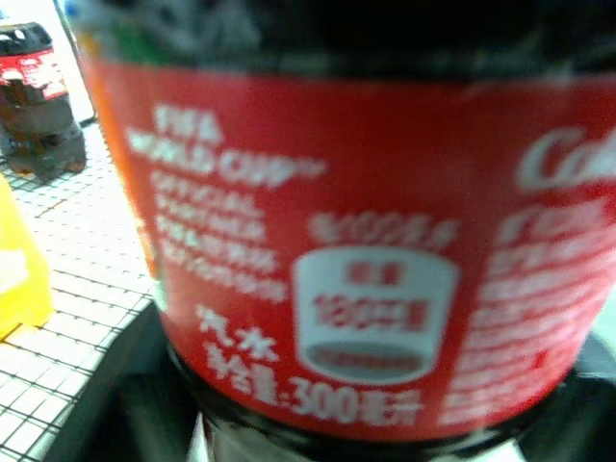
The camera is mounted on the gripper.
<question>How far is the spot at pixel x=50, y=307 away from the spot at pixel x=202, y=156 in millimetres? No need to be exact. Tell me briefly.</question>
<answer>Close to 222 mm.</answer>
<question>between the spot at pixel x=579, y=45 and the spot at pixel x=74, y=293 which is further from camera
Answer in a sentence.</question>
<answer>The spot at pixel x=74, y=293 is the more distant one.</answer>
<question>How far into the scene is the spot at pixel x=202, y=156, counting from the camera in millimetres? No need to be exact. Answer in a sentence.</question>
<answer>It's roughly 41 mm from the lens.</answer>
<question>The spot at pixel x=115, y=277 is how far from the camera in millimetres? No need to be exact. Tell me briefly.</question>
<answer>Somewhere near 241 mm.</answer>
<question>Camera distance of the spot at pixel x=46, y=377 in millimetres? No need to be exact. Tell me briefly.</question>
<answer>Roughly 185 mm.</answer>
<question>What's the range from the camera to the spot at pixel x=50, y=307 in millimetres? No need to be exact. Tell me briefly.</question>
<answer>Somewhere near 211 mm.</answer>
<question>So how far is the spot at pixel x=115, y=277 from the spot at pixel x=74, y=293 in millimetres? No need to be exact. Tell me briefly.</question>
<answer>Close to 24 mm.</answer>
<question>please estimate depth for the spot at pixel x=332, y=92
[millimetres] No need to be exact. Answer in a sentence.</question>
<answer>Its depth is about 35 mm.</answer>
